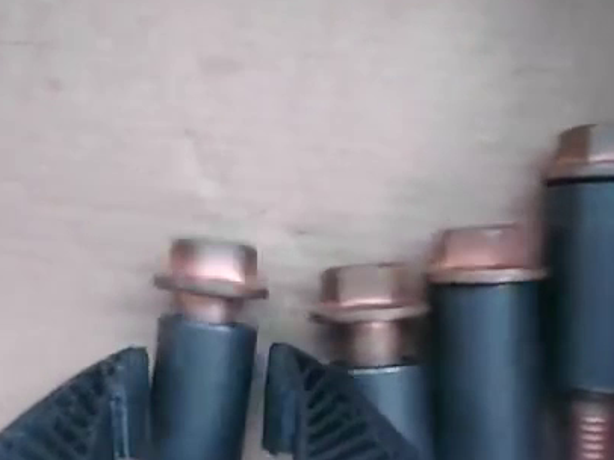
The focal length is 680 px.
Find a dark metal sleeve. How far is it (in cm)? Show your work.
Location: (204, 359)
Edge pixels: (151, 417), (244, 428)
Size in pixels = √((244 - 151)² + (428 - 417)²) = 94 px
Real size ≈ 1.7 cm
Depth = focal length · real size / size in pixels = 680 · 1.7 / 94 = 12.3 cm
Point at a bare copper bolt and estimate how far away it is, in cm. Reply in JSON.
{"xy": [210, 276], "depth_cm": 12.7}
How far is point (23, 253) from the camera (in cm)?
15.1
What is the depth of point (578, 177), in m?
0.126
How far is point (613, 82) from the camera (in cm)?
13.8
